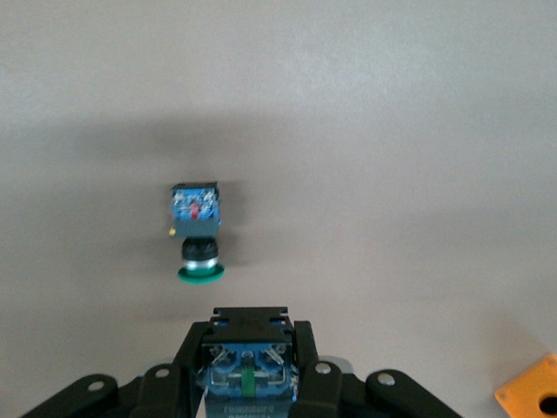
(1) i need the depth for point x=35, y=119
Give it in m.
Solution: 0.274 m from the camera.
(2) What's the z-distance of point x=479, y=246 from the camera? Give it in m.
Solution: 0.319 m.
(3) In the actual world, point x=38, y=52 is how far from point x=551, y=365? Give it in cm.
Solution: Estimated: 52.7 cm.
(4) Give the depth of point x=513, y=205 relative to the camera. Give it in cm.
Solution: It's about 30.9 cm away.
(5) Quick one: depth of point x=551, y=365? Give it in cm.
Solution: Looks like 34.7 cm.
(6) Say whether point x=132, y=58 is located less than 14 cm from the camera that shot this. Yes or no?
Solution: no
